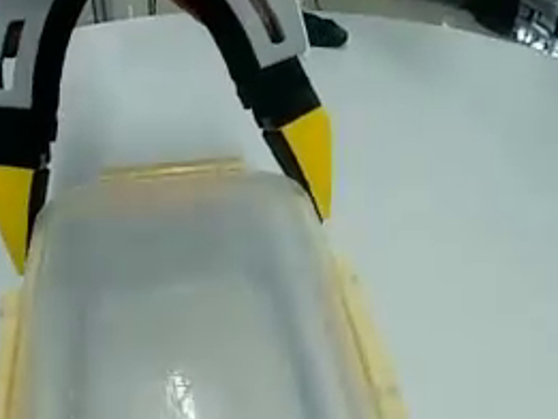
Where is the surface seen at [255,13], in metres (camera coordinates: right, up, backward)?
(-0.006, 0.074, -0.158)

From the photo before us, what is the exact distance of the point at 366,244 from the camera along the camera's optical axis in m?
0.27

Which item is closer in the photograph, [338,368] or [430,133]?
[338,368]

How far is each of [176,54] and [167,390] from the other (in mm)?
429

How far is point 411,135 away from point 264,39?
249mm

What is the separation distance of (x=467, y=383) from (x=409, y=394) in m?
0.04

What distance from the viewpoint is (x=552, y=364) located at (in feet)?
0.72

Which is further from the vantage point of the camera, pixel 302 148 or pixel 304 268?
pixel 302 148

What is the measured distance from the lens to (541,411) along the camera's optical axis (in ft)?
0.64

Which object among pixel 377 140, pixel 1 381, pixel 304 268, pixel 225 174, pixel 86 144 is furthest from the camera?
pixel 377 140

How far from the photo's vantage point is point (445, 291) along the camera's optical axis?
0.25m

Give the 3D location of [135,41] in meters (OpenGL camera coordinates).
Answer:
(-0.161, 0.211, -0.502)

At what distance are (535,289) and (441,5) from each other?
5042mm

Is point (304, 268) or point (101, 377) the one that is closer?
point (101, 377)

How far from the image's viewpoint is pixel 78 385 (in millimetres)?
108

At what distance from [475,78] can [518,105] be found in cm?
6.8

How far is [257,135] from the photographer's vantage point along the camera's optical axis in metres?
0.35

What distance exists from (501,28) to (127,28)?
4.68 m

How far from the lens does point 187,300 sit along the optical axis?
0.13 m

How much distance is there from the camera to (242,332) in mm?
127

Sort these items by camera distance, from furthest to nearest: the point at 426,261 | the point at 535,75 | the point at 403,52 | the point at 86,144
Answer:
the point at 535,75 > the point at 403,52 > the point at 86,144 > the point at 426,261

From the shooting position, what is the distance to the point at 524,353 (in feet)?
0.73

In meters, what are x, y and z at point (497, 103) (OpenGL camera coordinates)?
(0.260, 0.137, -0.486)
